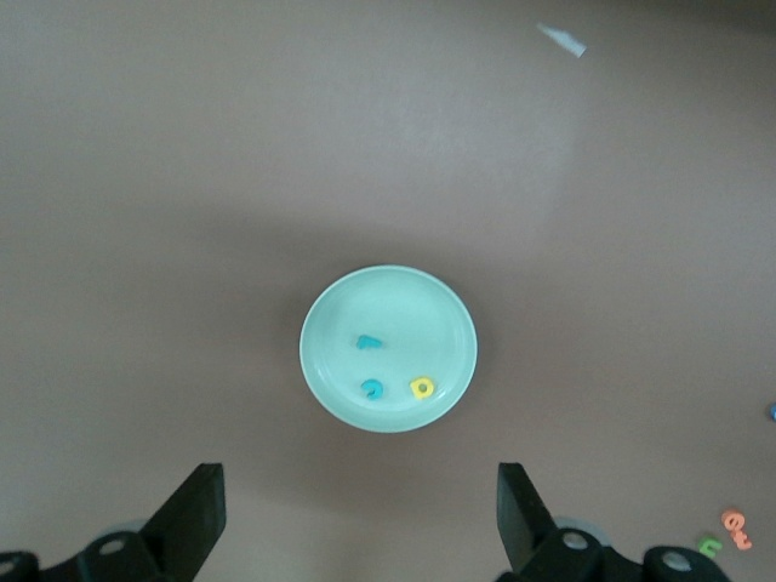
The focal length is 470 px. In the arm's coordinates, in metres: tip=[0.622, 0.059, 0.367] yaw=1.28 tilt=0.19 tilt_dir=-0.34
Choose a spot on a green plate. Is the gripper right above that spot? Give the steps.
Green plate: pixel (338, 325)
Spot straight below the gripper: (384, 264)
Offset right in the image ≈ -0.055 m
Offset up in the image ≈ -0.074 m
Image right, in the arm's axes = (cos(yaw), sin(yaw)) = (cos(1.28), sin(1.28)) = (0.287, 0.958)
Image up, in the arm's axes = (-sin(yaw), cos(yaw)) = (-0.958, 0.287)
Move = offset right × image right + offset up × image up = -0.055 × (0.287, 0.958) + (-0.074) × (-0.958, 0.287) = (0.055, -0.074) m
Target = tip + move = (0.622, 0.059) + (0.055, -0.074) = (0.677, -0.015) m
Length of the move = √(0.055² + (-0.074)²) = 0.092 m
Lined up (within 0.02 m)? 0.092 ≥ 0.02, so no
